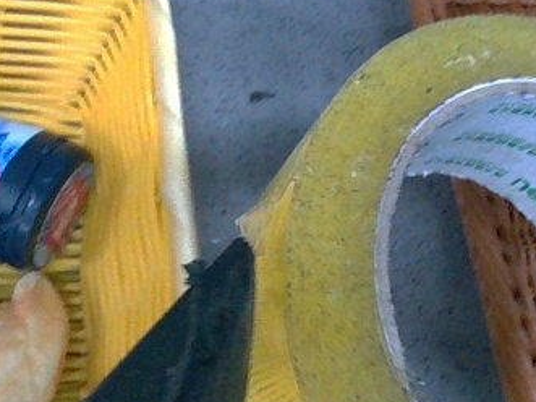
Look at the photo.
<question>What is the Euclidean distance from the gripper fingertips to the basket at (x=49, y=38)?</question>
<answer>206 millimeters.</answer>
<question>What is the Euclidean distance from the gripper fingertips to the tape?</question>
<answer>56 millimeters.</answer>
